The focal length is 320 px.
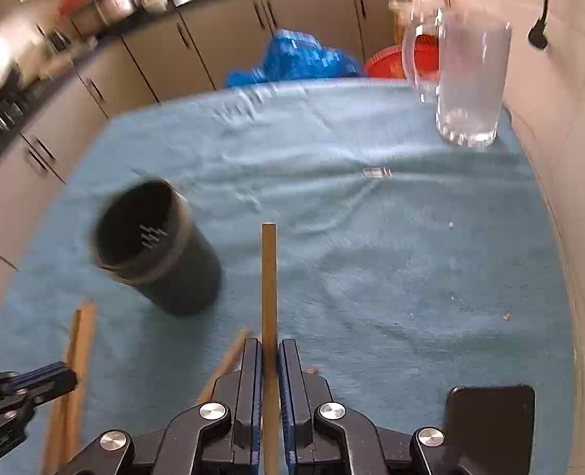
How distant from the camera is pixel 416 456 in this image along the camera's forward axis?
0.196 feet

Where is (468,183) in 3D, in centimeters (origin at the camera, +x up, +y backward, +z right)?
(6.0, -29.5, 18.5)

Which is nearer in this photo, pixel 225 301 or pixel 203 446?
pixel 203 446

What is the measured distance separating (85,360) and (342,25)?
1.370 meters

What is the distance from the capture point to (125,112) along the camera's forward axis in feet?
4.318

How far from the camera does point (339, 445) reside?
0.067 metres

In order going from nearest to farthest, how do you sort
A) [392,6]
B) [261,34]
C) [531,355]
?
[531,355] → [392,6] → [261,34]

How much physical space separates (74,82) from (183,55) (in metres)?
0.537

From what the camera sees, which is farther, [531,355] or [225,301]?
[225,301]

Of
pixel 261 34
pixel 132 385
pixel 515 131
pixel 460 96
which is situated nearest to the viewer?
pixel 132 385

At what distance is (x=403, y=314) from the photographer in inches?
9.28

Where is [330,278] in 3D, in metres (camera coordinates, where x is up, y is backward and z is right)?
(-0.034, -0.266, 0.033)

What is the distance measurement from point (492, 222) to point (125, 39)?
1677mm

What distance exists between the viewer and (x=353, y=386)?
0.211 meters

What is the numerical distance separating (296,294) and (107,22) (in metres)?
1.626

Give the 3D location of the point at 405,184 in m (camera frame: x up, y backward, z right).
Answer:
(0.055, -0.309, 0.116)

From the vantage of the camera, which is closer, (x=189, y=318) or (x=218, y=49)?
(x=189, y=318)

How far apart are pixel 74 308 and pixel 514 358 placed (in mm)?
444

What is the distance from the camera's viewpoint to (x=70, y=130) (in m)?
1.011

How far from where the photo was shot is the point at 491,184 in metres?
0.289

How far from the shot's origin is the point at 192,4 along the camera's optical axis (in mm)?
1064

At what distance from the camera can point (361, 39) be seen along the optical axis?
1.127 m

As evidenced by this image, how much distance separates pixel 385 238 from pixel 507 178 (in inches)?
6.65
